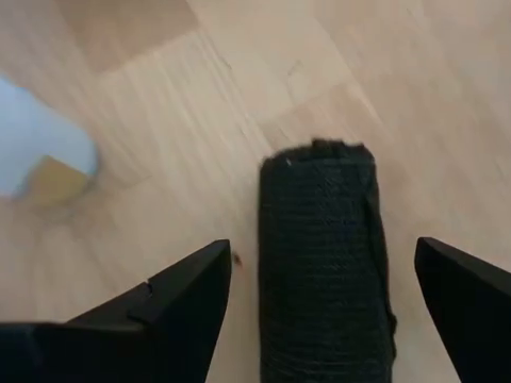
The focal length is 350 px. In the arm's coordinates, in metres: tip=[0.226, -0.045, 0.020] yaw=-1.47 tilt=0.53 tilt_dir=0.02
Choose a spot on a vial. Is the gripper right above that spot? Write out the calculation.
Vial: pixel (5, 138)
Where the gripper would land: (322, 254)
Offset right in the picture ≈ -0.084 m
Offset up in the picture ≈ 0.029 m
Picture right, in the arm's axes = (cos(yaw), sin(yaw)) = (cos(-1.47), sin(-1.47)) = (0.101, -0.995)
Picture up, in the arm's axes = (-sin(yaw), cos(yaw)) = (0.995, 0.101)
Move = offset right · picture right + offset up · picture up = -0.084 · (0.101, -0.995) + 0.029 · (0.995, 0.101) = (0.020, 0.087) m
Goal = tip + move = (0.226, -0.045) + (0.020, 0.087) = (0.246, 0.042) m
Length of the move = √(0.020² + 0.087²) = 0.089 m
Lined up (within 0.02 m)? 0.089 ≥ 0.02, so no
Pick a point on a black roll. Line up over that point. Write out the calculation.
Black roll: pixel (322, 265)
Where the gripper would land: (322, 254)
Offset right in the picture ≈ 0.001 m
Offset up in the picture ≈ -0.003 m
Picture right, in the arm's axes = (cos(yaw), sin(yaw)) = (cos(-1.47), sin(-1.47)) = (0.101, -0.995)
Picture up, in the arm's axes = (-sin(yaw), cos(yaw)) = (0.995, 0.101)
Move = offset right · picture right + offset up · picture up = 0.001 · (0.101, -0.995) + (-0.003) · (0.995, 0.101) = (-0.003, -0.001) m
Goal = tip + move = (0.226, -0.045) + (-0.003, -0.001) = (0.223, -0.046) m
Length of the move = √((-0.003)² + (-0.001)²) = 0.003 m
Lined up before moving (within 0.02 m)? 0.003 < 0.02, so yes
